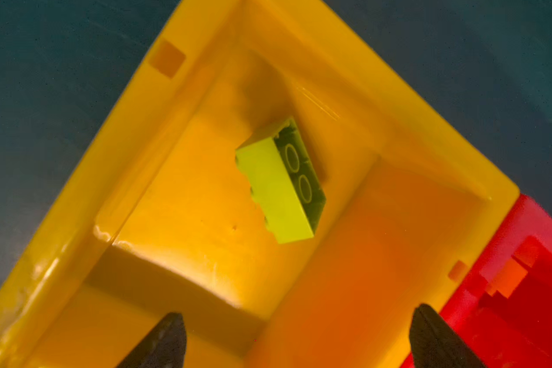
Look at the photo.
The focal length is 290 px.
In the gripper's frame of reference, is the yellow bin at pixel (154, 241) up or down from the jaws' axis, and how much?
Down 2.4 cm

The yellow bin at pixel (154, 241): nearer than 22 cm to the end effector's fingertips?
Yep

